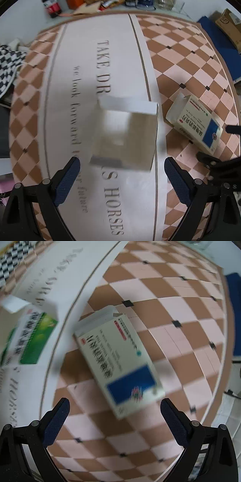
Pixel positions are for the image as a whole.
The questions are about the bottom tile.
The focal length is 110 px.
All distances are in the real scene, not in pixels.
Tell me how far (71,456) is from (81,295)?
29.2 cm

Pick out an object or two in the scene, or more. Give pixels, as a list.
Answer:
- green box (28, 337)
- blue box (118, 363)

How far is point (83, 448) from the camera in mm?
151

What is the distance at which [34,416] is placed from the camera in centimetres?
14.6

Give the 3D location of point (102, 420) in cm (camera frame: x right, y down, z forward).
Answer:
(-2.6, 8.9, 15.4)

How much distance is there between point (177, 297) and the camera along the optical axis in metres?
0.16

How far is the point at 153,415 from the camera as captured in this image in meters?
0.15

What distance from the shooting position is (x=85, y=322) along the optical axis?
0.516 feet

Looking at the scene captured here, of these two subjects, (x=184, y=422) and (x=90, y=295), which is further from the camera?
(x=90, y=295)

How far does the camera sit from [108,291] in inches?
6.05

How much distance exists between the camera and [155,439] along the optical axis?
0.512 ft

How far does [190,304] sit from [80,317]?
18.8 centimetres

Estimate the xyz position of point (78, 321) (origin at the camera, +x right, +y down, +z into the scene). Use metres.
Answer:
(-0.062, -0.060, 0.156)

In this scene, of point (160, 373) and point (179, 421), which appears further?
point (160, 373)

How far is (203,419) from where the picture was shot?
15.8 centimetres

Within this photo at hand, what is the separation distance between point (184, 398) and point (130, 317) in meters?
0.15

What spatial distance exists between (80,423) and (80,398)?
0.04 m
